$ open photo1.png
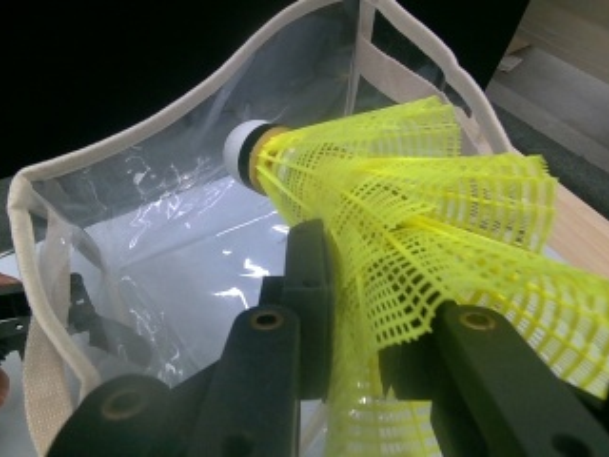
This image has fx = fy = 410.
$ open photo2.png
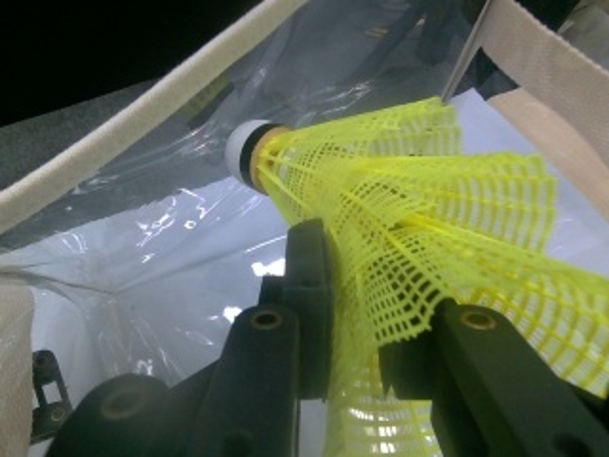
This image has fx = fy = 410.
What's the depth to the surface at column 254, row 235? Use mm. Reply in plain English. Its depth is about 312 millimeters.
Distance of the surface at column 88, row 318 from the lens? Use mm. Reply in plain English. It's 276 millimeters away.
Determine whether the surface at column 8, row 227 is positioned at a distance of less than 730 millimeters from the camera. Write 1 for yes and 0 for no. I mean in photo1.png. 0
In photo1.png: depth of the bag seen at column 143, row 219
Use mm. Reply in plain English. Close to 410 millimeters.
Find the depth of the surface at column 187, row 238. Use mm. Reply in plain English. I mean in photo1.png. 395 millimeters, roughly.
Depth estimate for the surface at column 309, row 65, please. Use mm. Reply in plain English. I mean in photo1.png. 293 millimeters, roughly.
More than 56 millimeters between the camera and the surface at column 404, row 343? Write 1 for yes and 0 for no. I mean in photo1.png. 1
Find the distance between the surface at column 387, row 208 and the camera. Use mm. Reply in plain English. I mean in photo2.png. That's 101 millimeters.
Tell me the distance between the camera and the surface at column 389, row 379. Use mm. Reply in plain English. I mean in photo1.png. It's roughly 79 millimeters from the lens.
